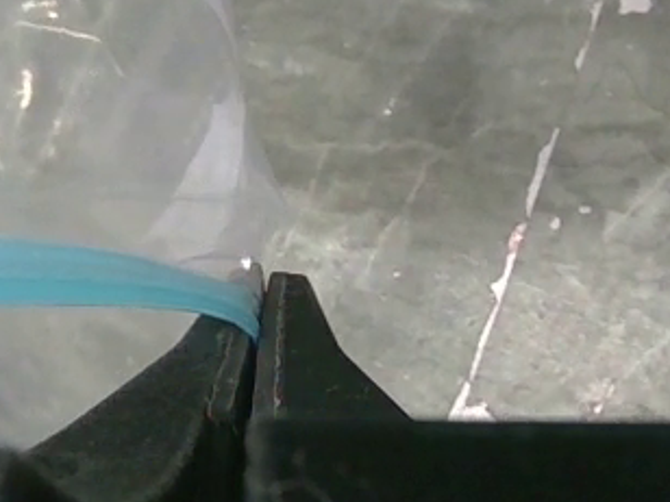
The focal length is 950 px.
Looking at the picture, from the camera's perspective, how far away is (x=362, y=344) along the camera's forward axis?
0.967ft

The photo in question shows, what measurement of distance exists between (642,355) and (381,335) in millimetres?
78

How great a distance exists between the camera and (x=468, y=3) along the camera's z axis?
0.839 ft

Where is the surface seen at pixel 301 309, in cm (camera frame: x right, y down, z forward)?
(-0.4, 0.7, 12.1)

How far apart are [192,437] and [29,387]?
1.080ft

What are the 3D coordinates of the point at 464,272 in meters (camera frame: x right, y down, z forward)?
(0.036, 0.006, 0.271)

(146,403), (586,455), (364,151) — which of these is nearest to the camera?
(586,455)

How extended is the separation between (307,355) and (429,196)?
0.173 meters

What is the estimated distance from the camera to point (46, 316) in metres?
0.375

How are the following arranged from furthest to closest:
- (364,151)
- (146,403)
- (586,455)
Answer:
(364,151) > (146,403) > (586,455)

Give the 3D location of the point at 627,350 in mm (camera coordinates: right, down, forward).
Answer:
(76, 25, 249)

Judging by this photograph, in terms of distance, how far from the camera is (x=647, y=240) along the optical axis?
24.1 centimetres

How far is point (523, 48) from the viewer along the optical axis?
250mm

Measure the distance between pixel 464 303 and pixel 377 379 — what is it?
4.0 cm

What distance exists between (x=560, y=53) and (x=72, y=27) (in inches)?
7.51

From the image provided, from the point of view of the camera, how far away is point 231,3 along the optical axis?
12.13 inches

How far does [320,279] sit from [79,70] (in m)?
0.131

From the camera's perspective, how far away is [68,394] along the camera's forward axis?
14.76 inches

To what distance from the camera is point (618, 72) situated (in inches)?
9.36

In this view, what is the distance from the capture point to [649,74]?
0.234 metres

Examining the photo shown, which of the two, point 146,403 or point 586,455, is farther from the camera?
point 146,403
